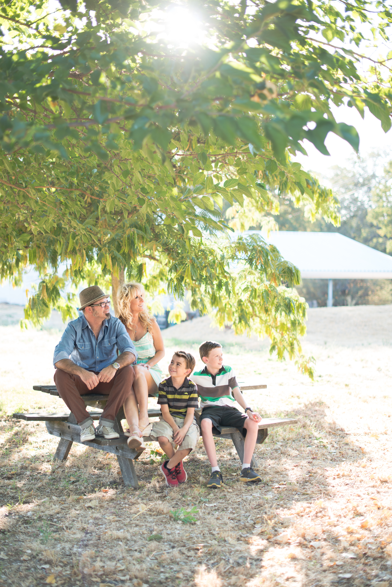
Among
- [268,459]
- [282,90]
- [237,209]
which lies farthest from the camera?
[237,209]

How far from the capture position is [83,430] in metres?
4.04

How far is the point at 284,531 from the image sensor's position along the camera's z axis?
3.17 metres

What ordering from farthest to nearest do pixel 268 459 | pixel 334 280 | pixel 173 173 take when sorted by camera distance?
pixel 334 280 → pixel 268 459 → pixel 173 173

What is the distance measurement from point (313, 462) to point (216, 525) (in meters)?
1.75

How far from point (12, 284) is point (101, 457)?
4.03 m

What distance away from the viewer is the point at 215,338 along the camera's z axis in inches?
756

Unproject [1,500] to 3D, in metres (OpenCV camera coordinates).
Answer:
(-1.48, 1.57, 3.79)

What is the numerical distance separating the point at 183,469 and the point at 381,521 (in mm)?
1579

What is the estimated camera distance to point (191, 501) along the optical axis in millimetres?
3719

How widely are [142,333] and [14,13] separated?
3024mm

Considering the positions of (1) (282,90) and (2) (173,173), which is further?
(1) (282,90)

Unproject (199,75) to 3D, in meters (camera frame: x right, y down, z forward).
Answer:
(0.02, -1.04, 2.38)

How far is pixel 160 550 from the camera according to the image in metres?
2.92

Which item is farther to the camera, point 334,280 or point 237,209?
point 334,280

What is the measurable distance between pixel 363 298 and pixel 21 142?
1450 inches

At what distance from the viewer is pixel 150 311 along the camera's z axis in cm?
841

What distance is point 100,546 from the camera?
2.97 m

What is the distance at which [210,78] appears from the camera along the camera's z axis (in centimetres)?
188

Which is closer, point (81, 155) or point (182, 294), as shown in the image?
point (81, 155)

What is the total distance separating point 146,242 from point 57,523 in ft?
10.4

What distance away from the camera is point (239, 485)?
13.3 feet

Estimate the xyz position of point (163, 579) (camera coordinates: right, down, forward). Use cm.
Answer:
(-17, 150, 262)
